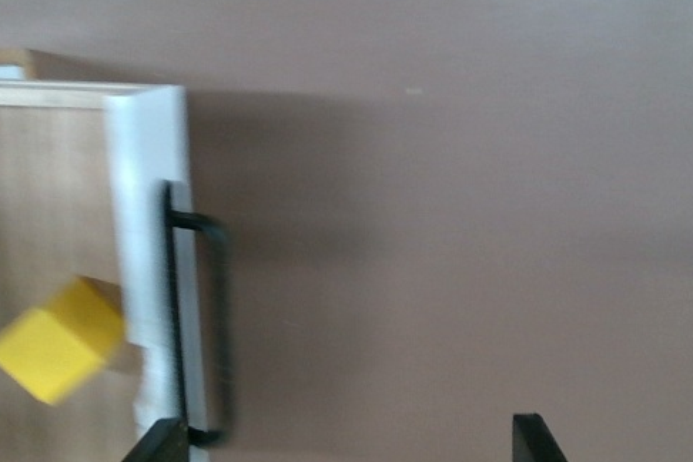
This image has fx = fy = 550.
How far forward, along the gripper's axis, is the block from the tips of the jaws (millimeters)?
=> 176
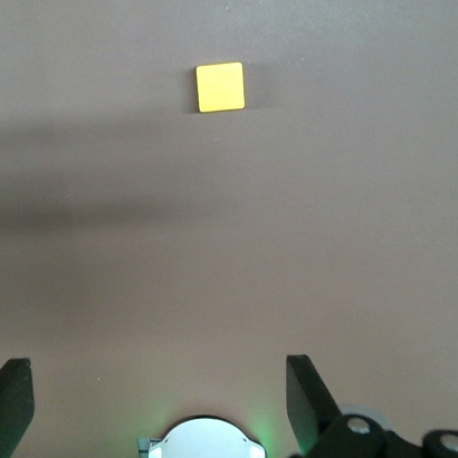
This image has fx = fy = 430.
How far forward, along the gripper's axis, is the block seen at column 219, row 87 from the tips of the jaws (millimeters)?
=> 343
